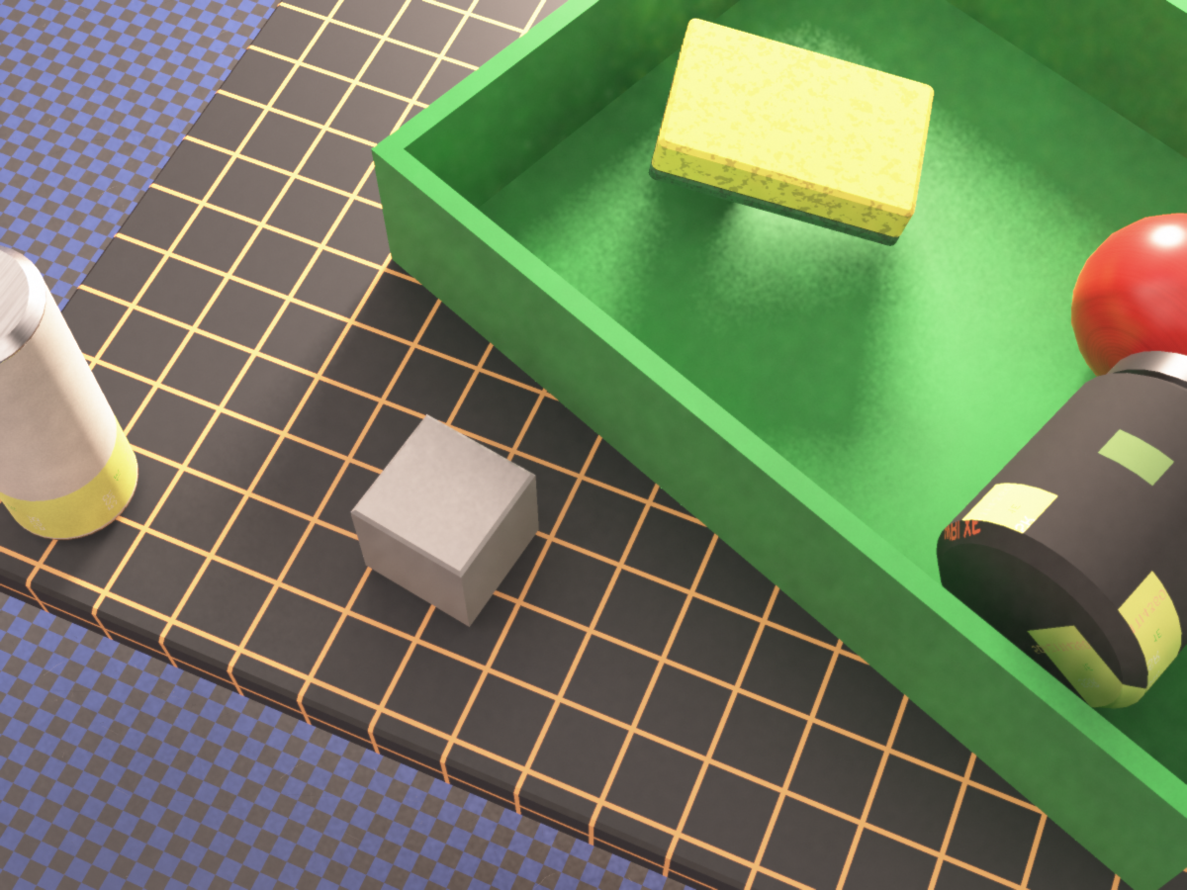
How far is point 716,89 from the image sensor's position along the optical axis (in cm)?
66.1

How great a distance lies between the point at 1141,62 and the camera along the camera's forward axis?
0.709 m

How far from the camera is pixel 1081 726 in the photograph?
20.50 inches

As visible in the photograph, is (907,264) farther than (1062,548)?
Yes

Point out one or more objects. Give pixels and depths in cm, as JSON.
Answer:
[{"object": "sponge", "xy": [793, 133], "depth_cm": 65.7}]

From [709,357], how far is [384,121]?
19.7 centimetres

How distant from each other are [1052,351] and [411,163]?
281mm

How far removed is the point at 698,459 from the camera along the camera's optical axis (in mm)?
601

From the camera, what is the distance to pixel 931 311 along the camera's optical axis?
686 mm

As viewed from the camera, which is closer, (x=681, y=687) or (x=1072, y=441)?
(x=1072, y=441)

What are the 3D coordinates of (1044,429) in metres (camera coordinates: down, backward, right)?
(-0.006, -0.587, 0.167)

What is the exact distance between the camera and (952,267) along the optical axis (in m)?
0.697

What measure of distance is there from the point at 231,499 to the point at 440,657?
111 mm

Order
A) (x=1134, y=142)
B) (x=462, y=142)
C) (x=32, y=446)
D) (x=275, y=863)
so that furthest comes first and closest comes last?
1. (x=275, y=863)
2. (x=1134, y=142)
3. (x=462, y=142)
4. (x=32, y=446)

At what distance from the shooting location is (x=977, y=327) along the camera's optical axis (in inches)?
26.83

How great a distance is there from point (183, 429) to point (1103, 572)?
0.368m

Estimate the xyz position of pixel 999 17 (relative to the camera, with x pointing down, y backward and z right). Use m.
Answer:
(-0.203, -0.754, 0.193)

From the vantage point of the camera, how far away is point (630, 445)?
2.104ft
